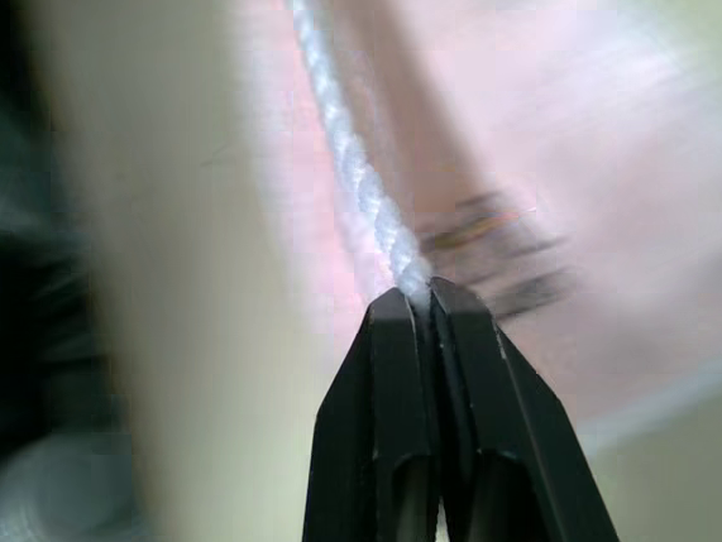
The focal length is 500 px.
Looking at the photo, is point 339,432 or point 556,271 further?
point 556,271

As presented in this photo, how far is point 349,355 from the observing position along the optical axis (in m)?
0.073

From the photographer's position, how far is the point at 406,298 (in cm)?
8.6

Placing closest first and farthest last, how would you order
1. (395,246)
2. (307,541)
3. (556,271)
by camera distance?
(307,541), (395,246), (556,271)

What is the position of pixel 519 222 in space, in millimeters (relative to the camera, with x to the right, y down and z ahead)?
(55, -17, 174)

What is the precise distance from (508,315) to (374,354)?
0.103 m

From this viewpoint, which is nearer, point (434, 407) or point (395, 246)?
point (434, 407)

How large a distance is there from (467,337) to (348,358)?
1.7 centimetres

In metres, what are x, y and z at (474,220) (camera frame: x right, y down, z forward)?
(0.041, -0.018, 0.178)

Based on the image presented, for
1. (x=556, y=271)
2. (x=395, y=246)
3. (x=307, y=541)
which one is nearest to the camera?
(x=307, y=541)

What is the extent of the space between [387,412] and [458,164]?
143 millimetres

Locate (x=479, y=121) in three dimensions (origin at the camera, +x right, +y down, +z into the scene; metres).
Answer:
(0.046, -0.058, 0.193)

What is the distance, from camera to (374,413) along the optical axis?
0.061 m

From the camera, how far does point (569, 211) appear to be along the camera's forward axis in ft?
0.556

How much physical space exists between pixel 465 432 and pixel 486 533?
0.044 feet

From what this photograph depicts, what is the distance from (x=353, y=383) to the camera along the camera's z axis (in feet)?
0.224

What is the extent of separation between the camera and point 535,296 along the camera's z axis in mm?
162

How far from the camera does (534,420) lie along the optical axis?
0.062 metres

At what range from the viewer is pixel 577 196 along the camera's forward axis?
6.71 inches

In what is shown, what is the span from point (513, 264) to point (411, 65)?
0.324 ft

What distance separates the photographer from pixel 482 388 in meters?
0.063

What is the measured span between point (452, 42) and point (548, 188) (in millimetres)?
81

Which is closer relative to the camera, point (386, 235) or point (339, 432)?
point (339, 432)
